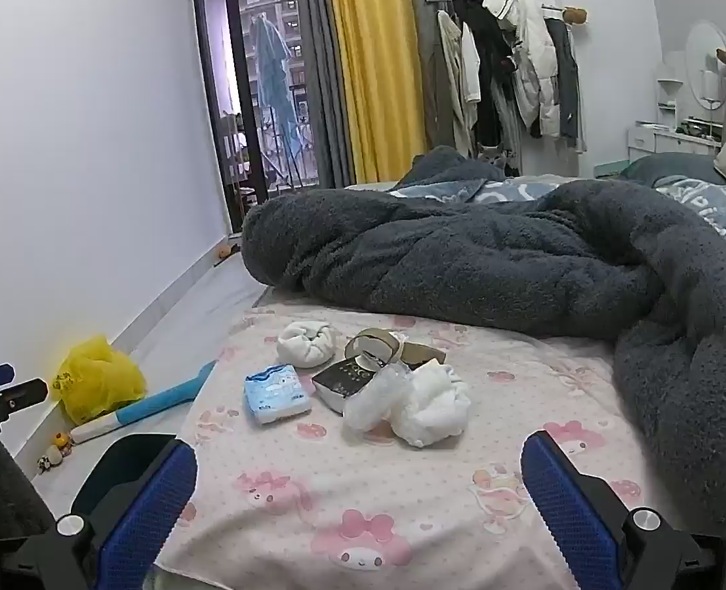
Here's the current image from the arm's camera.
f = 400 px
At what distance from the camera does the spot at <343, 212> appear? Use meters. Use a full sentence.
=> The camera is separated from the spot at <343, 212> by 0.573 meters.
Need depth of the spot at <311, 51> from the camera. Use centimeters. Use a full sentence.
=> Seen from the camera, the spot at <311, 51> lies at a depth of 187.6 centimeters.
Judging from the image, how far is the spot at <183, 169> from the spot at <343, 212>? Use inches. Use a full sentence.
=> The distance of the spot at <183, 169> from the spot at <343, 212> is about 72.5 inches.
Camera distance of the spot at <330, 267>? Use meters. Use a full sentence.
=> The z-distance from the camera to the spot at <330, 267> is 0.566 meters.
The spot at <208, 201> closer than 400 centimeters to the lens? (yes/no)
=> yes
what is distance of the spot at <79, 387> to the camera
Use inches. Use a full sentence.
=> The spot at <79, 387> has a depth from the camera of 39.3 inches.
